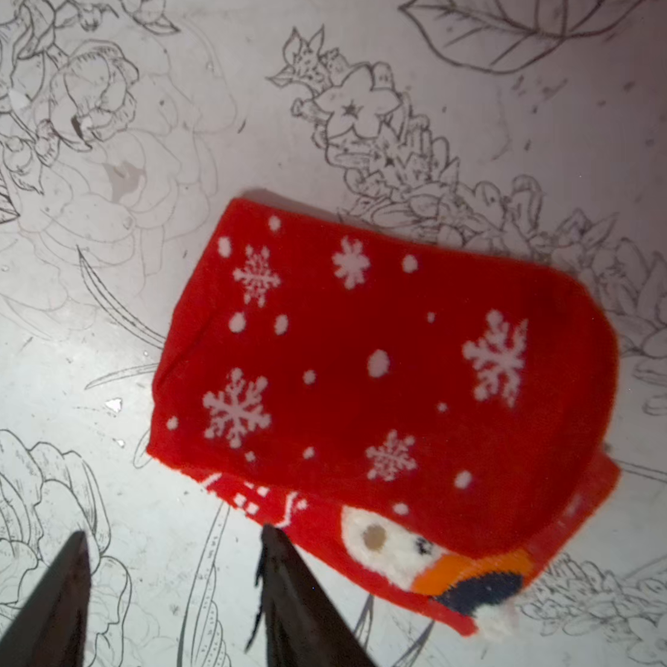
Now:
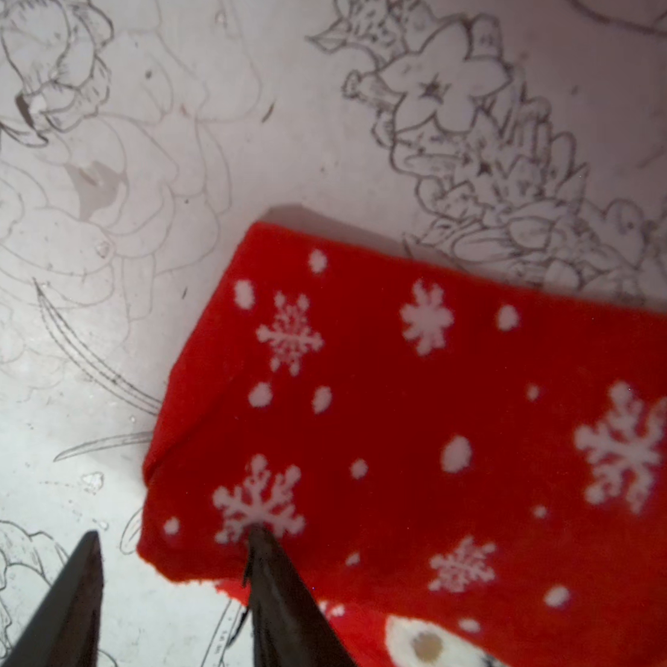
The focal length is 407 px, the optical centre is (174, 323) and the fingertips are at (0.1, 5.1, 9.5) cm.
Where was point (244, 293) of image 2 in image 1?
[224, 246]
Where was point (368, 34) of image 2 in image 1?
[306, 74]
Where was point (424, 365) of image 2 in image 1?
[351, 297]
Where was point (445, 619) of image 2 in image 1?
[382, 505]
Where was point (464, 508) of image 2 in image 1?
[387, 406]
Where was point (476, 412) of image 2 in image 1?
[391, 332]
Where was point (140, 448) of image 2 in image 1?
[150, 376]
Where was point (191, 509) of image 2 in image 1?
[187, 409]
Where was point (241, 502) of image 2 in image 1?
[223, 403]
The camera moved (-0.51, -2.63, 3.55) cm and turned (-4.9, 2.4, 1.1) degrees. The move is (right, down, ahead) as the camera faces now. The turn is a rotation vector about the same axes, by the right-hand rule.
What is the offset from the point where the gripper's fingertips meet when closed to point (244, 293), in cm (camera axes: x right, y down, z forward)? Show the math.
Match in image 1: (224, 246)
Lens distortion: small
Corrected for the turn = (224, 246) rotated by (4.9, -2.4, -1.1) degrees = (206, 209)
Shift in y = 209 - 293 = -84 px
Pixels from centre = 209 - 323 = -114 px
Depth = (focal length × move down - pixels from centre × move ahead) / shift = (407 × (-2.63) - (-114) × 3.55) / (-84) = (-1070.41 - (-404.7)) / (-84) = -665.71 / (-84) = 7.9 cm
Right of the camera = (x - centre x) × depth / focal length = (244 - 174) × 7.9 / 407 = 1.4 cm
Down from the camera = (y - centre y) × depth / focal length = (293 - 323) × 7.9 / 407 = -0.6 cm
From the fingertips = (right, down, depth) - fingertips = (1.4, -0.6, 7.9) - (0.1, 5.1, 9.5) = (1.3, -5.7, -1.6) cm
Between the fingers? no
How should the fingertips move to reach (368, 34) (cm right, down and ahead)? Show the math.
Match in image 1: (306, 74)
Lens distortion: small
Corrected for the turn = (306, 74) rotated by (4.9, -2.4, -1.1) degrees = (289, 25)
Shift in x = 289 - 368 = -79 px
Pixels from centre = 289 - 174 = 115 px
Depth = (focal length × move right - pixels from centre × move ahead) / shift = (407 × (-0.51) - 115 × 3.55) / (-79) = (-207.57 - 408.25) / (-79) = -615.82 / (-79) = 7.8 cm
Right of the camera ≈ 3.7 cm
Down from the camera ≈ -5.2 cm
From the fingertips = (right, down, depth) - fingertips = (3.7, -5.2, 7.8) - (0.1, 5.1, 9.5) = (3.6, -10.3, -1.7) cm
Between the fingers? no
